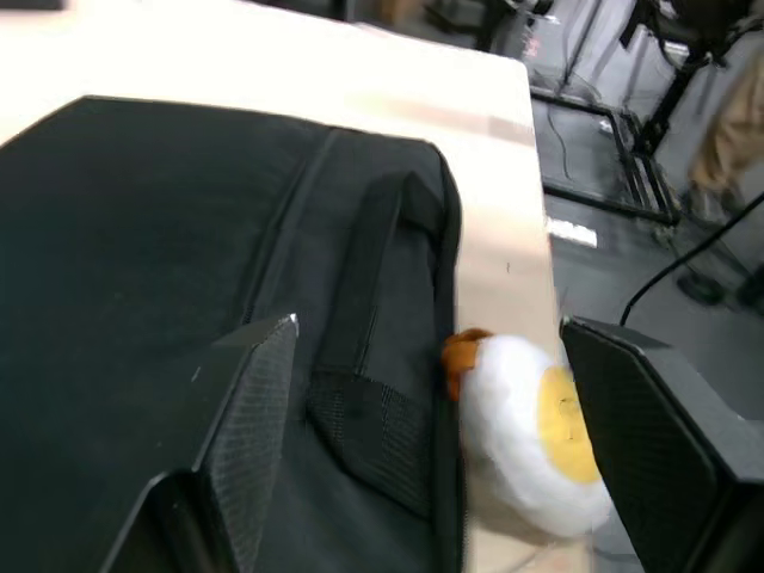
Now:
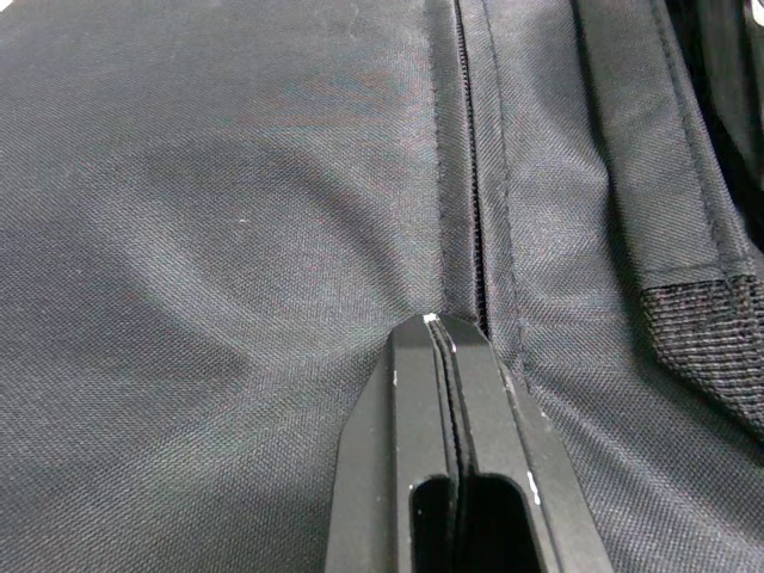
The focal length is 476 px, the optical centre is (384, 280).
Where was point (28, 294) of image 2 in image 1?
out of view
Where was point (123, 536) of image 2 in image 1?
out of view
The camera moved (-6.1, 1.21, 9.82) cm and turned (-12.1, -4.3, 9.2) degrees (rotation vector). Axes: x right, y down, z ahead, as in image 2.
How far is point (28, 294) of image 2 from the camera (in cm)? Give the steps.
In image 1: out of view, so can't triangulate
Depth by eye ≈ 10.6 cm
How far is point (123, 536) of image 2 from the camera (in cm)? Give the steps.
In image 1: out of view, so can't triangulate
Depth by eye ≈ 8.1 cm
